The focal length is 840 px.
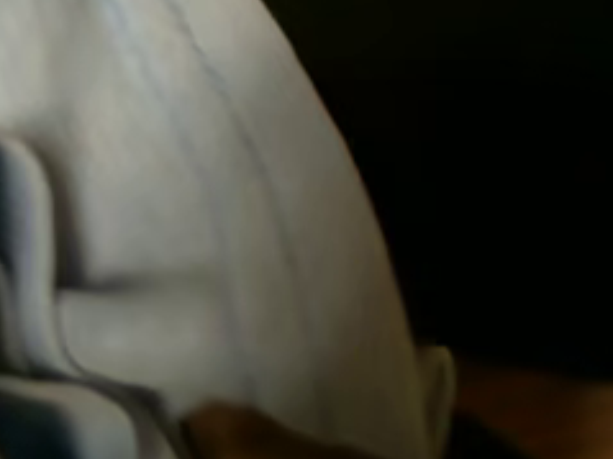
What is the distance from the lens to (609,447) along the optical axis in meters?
0.106

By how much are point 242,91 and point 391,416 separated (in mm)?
42

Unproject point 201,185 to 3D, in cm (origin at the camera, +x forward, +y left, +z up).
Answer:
(9.8, 1.3, 0.5)

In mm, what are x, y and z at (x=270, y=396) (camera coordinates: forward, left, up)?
(102, 5, -20)

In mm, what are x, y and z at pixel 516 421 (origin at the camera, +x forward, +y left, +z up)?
(106, -24, -22)

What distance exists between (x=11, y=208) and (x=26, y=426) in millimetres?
26

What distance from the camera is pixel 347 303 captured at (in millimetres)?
100

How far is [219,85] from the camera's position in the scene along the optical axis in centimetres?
9.7

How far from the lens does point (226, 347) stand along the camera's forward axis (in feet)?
0.328

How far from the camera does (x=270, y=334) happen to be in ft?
0.327

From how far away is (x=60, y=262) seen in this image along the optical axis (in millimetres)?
100

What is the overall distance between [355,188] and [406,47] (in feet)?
0.057

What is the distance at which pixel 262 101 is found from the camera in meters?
0.097

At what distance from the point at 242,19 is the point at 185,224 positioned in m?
0.025

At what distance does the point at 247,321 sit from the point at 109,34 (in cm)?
3.8

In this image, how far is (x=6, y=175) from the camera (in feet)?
0.319

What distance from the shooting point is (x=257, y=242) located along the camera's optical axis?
0.323 feet
